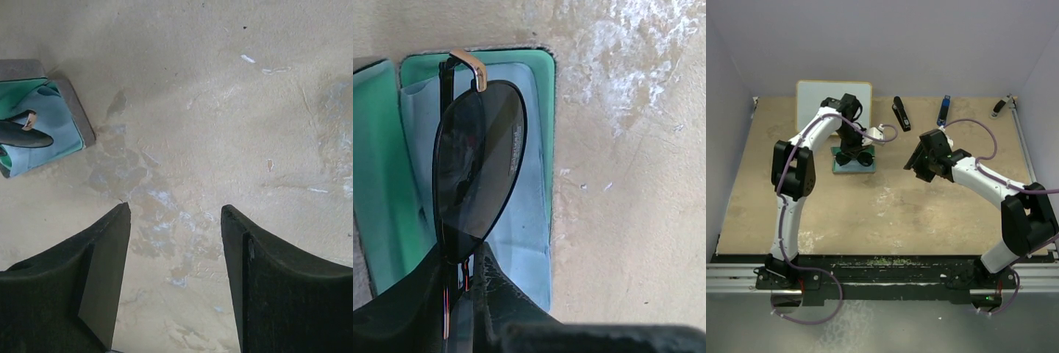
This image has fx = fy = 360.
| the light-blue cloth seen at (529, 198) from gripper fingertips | 4.9 cm |
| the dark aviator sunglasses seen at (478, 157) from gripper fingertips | 4.4 cm |
